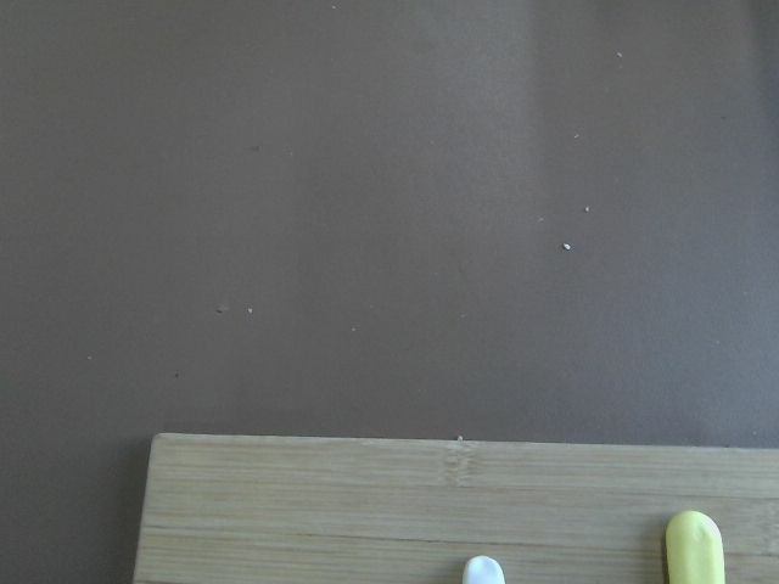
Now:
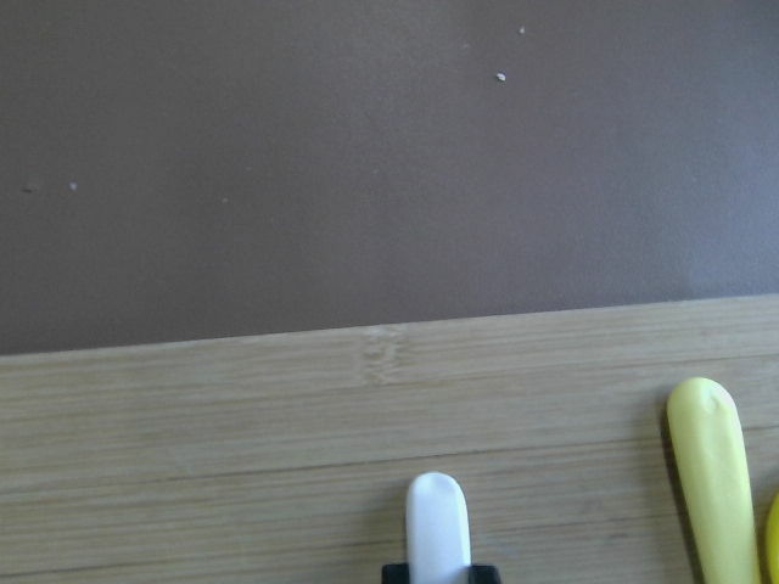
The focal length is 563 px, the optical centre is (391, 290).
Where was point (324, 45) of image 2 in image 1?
[432, 213]
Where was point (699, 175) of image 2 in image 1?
[722, 339]
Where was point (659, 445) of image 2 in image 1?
[659, 558]
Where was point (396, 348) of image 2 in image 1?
[468, 460]
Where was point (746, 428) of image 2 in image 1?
[730, 554]
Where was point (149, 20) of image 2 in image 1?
[307, 187]
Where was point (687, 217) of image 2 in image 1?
[707, 372]
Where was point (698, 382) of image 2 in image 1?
[691, 515]
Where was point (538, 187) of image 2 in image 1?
[588, 338]
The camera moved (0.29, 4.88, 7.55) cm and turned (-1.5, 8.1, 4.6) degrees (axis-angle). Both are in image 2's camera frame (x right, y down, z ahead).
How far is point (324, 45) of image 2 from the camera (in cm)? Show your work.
Match in image 1: (432, 213)
Lens distortion: small
Without the rotation = (432, 213) rotated by (1.5, -8.1, -4.6) degrees = (345, 198)
Parallax in y = 198 − 45 = 153 px
Pixels from centre = 198 − 290 = -92 px
Depth = (focal length × move down − pixels from centre × move ahead) / parallax = (563 × 4.88 − (-92) × 7.55) / 153 = (2747.44 − (-694.6)) / 153 = 3442.04 / 153 = 22.5 cm
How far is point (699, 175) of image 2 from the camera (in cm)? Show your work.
Match in image 1: (722, 339)
Lens distortion: small
Without the rotation = (722, 339) rotated by (1.5, -8.1, -4.6) degrees = (624, 300)
Parallax in y = 300 − 175 = 125 px
Pixels from centre = 300 − 290 = 10 px
Depth = (focal length × move down − pixels from centre × move ahead) / parallax = (563 × 4.88 − 10 × 7.55) / 125 = (2747.44 − 75.5) / 125 = 2671.94 / 125 = 21.4 cm
